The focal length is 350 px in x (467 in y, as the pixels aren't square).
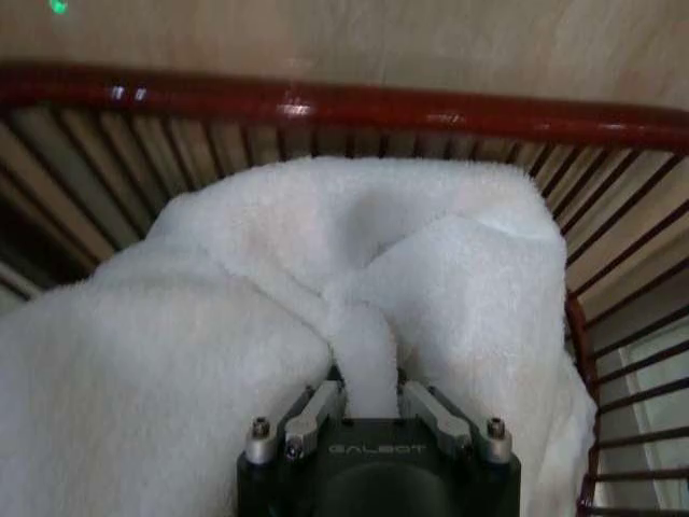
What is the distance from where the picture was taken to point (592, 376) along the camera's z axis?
1.026 ft

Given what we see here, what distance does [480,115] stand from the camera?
0.607ft

